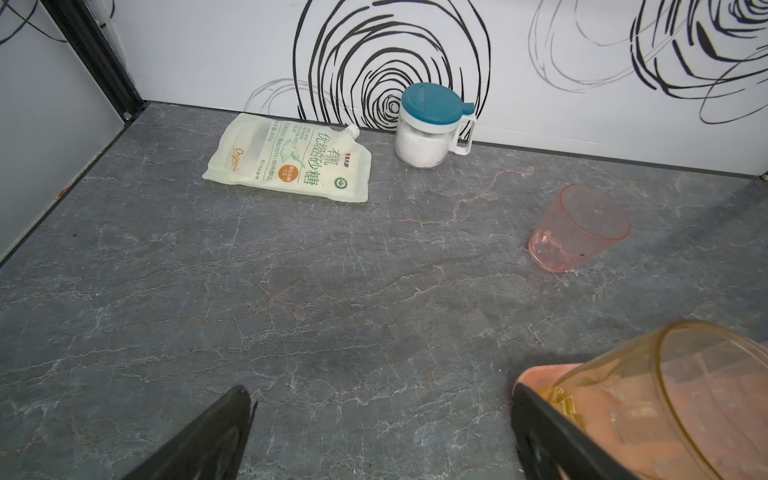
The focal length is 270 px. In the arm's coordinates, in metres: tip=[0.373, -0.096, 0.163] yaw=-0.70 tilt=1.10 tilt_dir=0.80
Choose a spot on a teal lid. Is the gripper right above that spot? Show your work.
Teal lid: at (430, 102)
Spot straight below the gripper: (354, 430)
Offset right in the image ≈ 0.079 m
Offset up in the image ≈ 0.335 m
Image right, in the arm's axes = (cos(yaw), sin(yaw)) = (cos(-0.70), sin(-0.70)) = (0.765, -0.644)
Image up, in the arm's axes = (-sin(yaw), cos(yaw)) = (0.644, 0.765)
Move = offset right * image right + offset up * image up = 0.079 * (0.765, -0.644) + 0.335 * (0.644, 0.765) = (0.276, 0.205) m
Target = tip + move = (0.373, -0.096) + (0.276, 0.205) = (0.649, 0.109) m
Distance to move = sqrt(0.276^2 + 0.205^2) = 0.344 m
Lined up (within 0.02 m)? 0.344 >= 0.02, so no
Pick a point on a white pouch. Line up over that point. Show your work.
White pouch: at (294, 157)
Spot straight below the gripper: (354, 430)
Offset right in the image ≈ -0.097 m
Offset up in the image ≈ 0.290 m
Image right, in the arm's axes = (cos(yaw), sin(yaw)) = (cos(-0.70), sin(-0.70)) = (0.765, -0.644)
Image up, in the arm's axes = (-sin(yaw), cos(yaw)) = (0.644, 0.765)
Move = offset right * image right + offset up * image up = -0.097 * (0.765, -0.644) + 0.290 * (0.644, 0.765) = (0.113, 0.284) m
Target = tip + move = (0.373, -0.096) + (0.113, 0.284) = (0.486, 0.188) m
Distance to move = sqrt(0.113^2 + 0.284^2) = 0.306 m
Lined up to begin with (within 0.02 m)? 0.306 >= 0.02, so no
